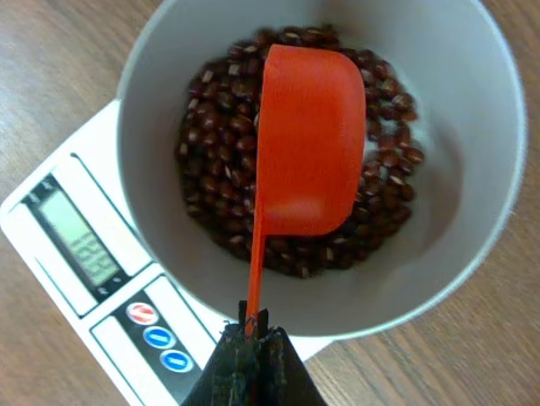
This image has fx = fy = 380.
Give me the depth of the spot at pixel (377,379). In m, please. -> Close to 0.197 m.
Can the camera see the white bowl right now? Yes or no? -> Yes
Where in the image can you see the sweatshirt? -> I can't see the sweatshirt here.
